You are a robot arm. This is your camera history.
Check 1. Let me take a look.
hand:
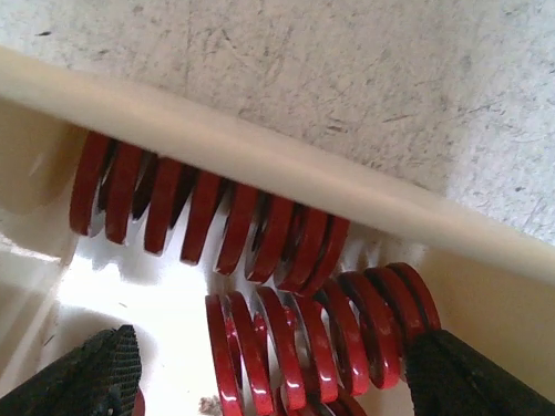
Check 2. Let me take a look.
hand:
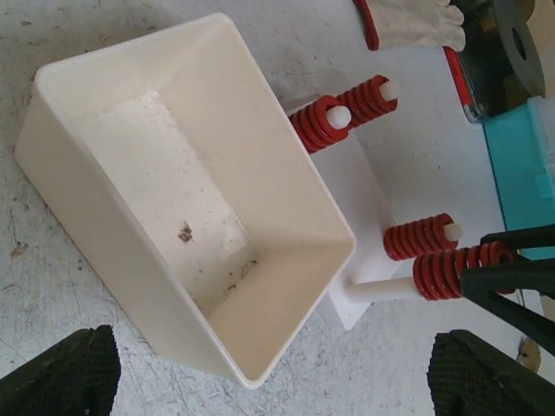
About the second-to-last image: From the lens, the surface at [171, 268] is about 4.5 inches away.
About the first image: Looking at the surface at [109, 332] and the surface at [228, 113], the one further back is the surface at [228, 113].
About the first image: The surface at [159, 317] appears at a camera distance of 4.7 inches.
